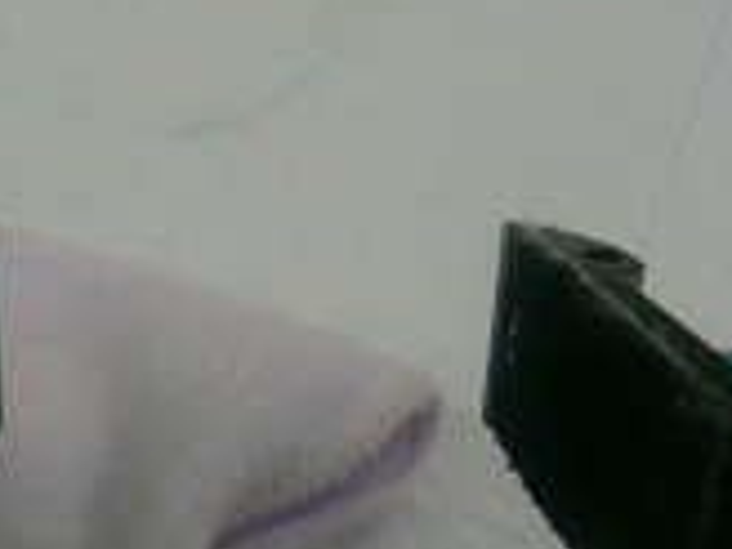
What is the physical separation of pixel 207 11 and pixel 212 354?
100 millimetres

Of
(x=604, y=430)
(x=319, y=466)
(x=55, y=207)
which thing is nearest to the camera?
(x=604, y=430)

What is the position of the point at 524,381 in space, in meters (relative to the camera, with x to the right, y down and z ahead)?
(0.016, 0.011, 0.108)

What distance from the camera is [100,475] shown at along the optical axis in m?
0.141

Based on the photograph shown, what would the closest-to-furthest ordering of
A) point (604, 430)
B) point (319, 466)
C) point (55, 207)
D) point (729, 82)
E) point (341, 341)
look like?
point (604, 430)
point (319, 466)
point (341, 341)
point (55, 207)
point (729, 82)

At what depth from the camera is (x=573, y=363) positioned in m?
0.096

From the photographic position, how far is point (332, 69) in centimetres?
21.4

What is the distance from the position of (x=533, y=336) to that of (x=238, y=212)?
0.099 metres

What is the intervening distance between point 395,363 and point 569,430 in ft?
0.228

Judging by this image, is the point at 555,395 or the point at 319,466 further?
the point at 319,466

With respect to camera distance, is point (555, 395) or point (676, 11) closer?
point (555, 395)

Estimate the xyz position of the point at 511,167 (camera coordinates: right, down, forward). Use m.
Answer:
(0.027, -0.021, 0.199)

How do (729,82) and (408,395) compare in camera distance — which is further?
(729,82)

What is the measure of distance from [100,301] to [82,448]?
0.100ft

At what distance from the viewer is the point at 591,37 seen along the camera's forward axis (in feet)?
0.720

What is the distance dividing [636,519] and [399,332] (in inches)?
3.61

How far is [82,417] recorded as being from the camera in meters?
0.153

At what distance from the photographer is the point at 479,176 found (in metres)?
0.197

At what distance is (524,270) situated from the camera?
0.107 metres

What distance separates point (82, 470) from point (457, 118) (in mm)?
107

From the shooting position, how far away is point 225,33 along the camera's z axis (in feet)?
0.724

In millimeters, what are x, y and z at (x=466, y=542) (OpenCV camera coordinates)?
(14, 41, 156)

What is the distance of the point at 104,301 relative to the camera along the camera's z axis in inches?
6.58
